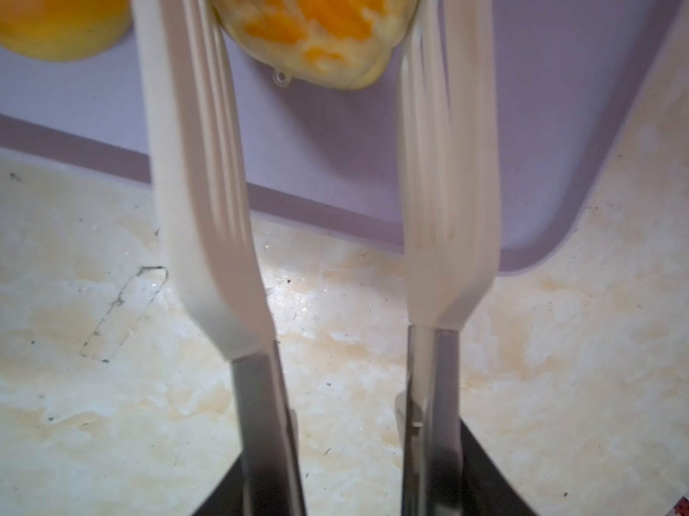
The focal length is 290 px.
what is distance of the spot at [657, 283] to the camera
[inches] About 7.0in
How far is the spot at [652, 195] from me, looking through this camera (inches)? About 6.1in
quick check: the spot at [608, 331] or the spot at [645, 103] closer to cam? The spot at [645, 103]
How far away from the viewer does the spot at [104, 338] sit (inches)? About 5.5in
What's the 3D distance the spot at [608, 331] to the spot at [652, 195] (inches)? About 3.3in
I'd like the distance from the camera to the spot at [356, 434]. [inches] About 7.2in
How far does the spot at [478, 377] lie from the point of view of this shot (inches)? About 7.2in
